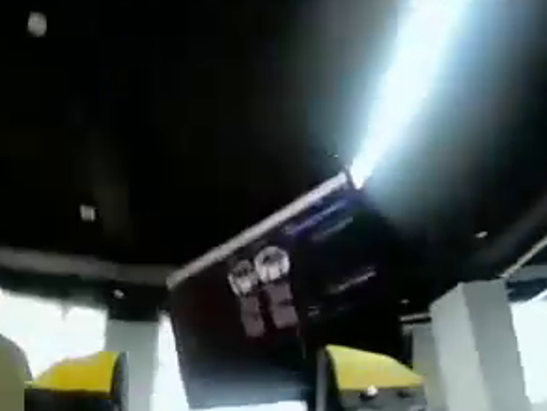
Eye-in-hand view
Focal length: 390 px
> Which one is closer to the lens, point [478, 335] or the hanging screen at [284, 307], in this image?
hanging screen at [284, 307]
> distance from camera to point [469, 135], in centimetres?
251.5
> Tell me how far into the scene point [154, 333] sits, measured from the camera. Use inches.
173.6
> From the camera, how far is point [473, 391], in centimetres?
344.1
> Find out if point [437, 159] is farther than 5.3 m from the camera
no
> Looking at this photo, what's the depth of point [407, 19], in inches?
68.7
